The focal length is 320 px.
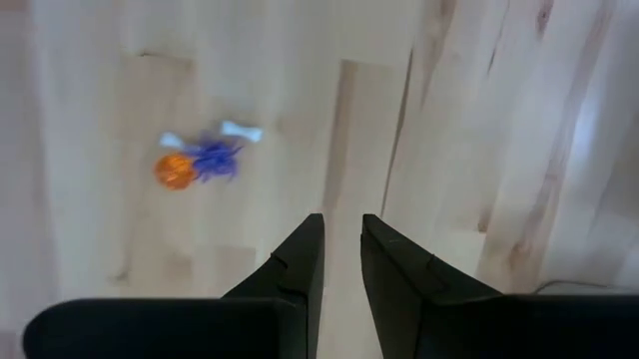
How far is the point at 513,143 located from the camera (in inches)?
9.05

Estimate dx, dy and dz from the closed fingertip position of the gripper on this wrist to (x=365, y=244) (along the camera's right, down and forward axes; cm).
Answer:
(0.4, 0.2, -1.1)

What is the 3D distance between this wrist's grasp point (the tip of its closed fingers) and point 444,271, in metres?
0.044

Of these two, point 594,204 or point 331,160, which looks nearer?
point 331,160

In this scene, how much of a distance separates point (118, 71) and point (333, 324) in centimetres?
23.4

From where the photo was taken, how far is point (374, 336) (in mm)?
266

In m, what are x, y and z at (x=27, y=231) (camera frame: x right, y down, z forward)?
(-0.191, 0.036, 0.212)

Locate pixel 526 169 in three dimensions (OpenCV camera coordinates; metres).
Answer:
(0.155, -0.006, 0.237)

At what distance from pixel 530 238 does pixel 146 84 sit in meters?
0.299

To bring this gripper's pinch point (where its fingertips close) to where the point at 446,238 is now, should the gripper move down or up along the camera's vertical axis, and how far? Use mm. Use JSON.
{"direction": "down", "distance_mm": 29}

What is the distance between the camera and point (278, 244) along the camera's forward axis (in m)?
0.233

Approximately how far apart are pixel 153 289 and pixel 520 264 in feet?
0.939

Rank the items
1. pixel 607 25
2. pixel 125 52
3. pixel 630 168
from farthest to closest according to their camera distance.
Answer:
pixel 630 168
pixel 607 25
pixel 125 52

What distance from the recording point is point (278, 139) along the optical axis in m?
0.212

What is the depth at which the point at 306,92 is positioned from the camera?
205mm

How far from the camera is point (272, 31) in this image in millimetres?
193

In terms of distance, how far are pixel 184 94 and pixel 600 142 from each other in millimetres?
295

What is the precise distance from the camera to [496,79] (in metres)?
0.216

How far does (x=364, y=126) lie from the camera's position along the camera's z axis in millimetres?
216

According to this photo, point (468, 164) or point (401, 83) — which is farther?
point (468, 164)

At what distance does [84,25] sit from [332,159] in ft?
0.543

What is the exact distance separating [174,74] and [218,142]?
48 mm

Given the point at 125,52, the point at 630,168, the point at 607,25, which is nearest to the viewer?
the point at 125,52

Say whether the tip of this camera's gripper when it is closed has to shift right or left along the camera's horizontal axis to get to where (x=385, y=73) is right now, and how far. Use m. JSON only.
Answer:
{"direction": "right", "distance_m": 0.034}

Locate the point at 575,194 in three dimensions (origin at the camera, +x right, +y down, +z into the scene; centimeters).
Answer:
(20.0, 1.4, 24.7)

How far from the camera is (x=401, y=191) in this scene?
0.232 meters
